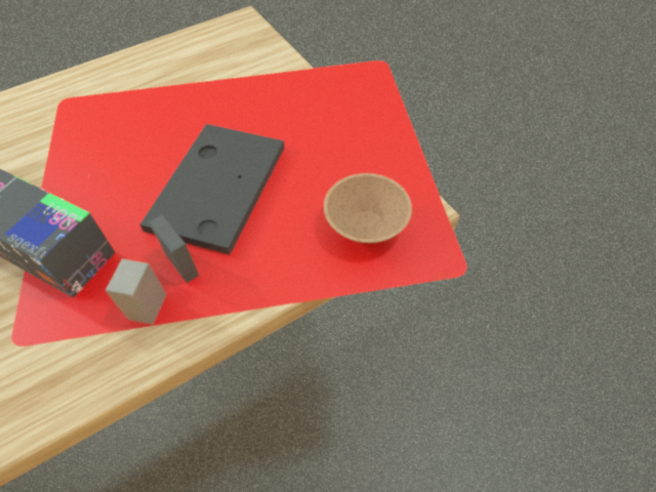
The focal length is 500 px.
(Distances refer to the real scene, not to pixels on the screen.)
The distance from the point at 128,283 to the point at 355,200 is 24.7 cm.
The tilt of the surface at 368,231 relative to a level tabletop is 1°.
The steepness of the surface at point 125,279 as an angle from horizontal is 0°.
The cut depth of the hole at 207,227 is 0.4 cm.
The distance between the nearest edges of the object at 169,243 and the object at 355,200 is 13.8 cm.
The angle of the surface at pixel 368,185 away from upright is 34°.
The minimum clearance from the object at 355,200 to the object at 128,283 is 17.4 cm.
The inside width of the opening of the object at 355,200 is 8.4 cm.
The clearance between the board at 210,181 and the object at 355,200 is 8.4 cm.
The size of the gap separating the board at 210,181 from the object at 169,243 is 0.7 cm.
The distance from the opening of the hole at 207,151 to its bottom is 0.5 cm.
